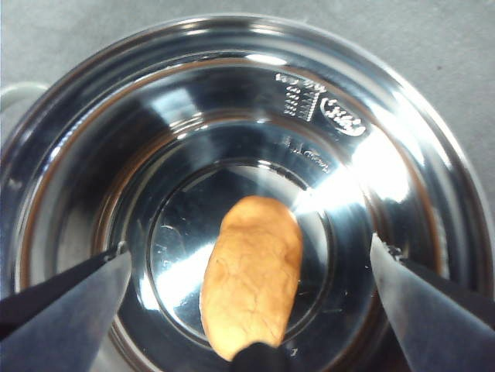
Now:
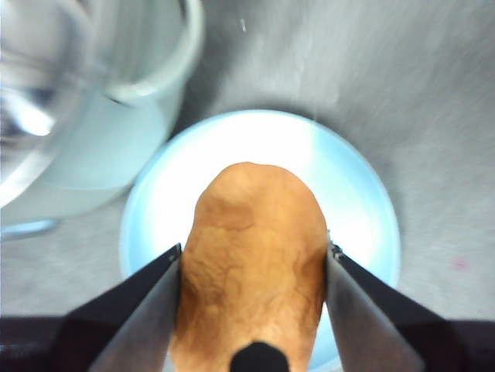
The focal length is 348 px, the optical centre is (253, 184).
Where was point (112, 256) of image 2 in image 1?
out of view
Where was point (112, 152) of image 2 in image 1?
out of view
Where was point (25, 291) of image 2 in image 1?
out of view
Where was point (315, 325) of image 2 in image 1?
moved
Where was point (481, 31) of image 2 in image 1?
out of view
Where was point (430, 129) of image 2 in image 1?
out of view
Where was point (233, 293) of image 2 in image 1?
moved
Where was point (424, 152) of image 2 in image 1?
out of view
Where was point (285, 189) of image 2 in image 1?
moved
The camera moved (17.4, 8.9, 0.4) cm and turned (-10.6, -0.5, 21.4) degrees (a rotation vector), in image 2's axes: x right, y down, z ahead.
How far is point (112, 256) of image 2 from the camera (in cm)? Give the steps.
In image 1: out of view, so can't triangulate
Depth by eye ≈ 29.1 cm
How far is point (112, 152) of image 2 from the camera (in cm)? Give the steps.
In image 1: out of view, so can't triangulate
Depth by eye ≈ 19.8 cm
